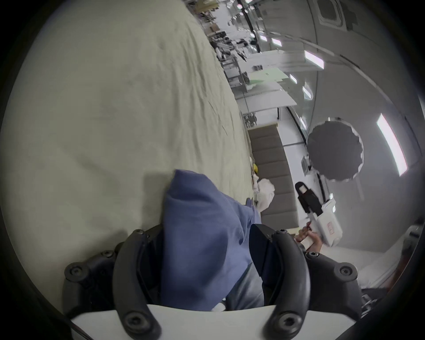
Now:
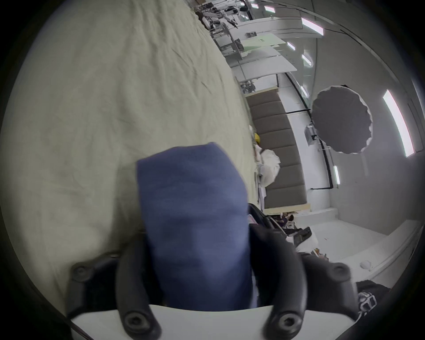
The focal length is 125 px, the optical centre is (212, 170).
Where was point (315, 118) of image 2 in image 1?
[310, 150]
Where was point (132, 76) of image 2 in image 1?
[199, 128]
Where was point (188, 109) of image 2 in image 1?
[218, 148]
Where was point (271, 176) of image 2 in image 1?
[266, 202]
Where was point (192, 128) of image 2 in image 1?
[220, 160]
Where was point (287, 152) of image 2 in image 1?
[281, 181]
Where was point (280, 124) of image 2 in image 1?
[277, 156]
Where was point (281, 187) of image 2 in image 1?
[274, 213]
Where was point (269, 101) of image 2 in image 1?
[268, 135]
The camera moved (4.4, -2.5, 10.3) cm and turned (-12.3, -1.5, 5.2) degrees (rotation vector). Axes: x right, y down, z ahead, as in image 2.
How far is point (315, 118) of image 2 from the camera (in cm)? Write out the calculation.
In image 1: (310, 150)
Lens distortion: too large to triangulate
Estimated depth ≈ 107.9 cm
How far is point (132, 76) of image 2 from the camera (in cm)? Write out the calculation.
In image 1: (199, 128)
Lens distortion: too large to triangulate
Estimated depth ≈ 7.3 cm
